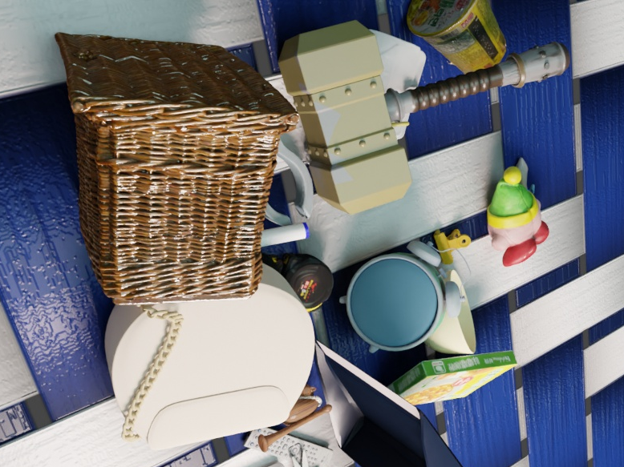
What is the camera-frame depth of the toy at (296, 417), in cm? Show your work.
Opposite edges: (259, 448), (329, 404)
Actual span parallel to the image plane ~ 10.3 cm
Span in pixels = sqrt((329 - 259)**2 + (448 - 404)**2) = 83 px
Focal length ~ 740 px
Distance from the camera = focal length * actual span / span in pixels = 740 * 10.3 / 83 = 91.8 cm
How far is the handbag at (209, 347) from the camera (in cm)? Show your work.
Opposite edges: (110, 378), (314, 332)
Actual span parallel to the image plane ~ 22.4 cm
Span in pixels = sqrt((314 - 110)**2 + (378 - 332)**2) = 209 px
Distance from the camera = focal length * actual span / span in pixels = 740 * 22.4 / 209 = 79.3 cm
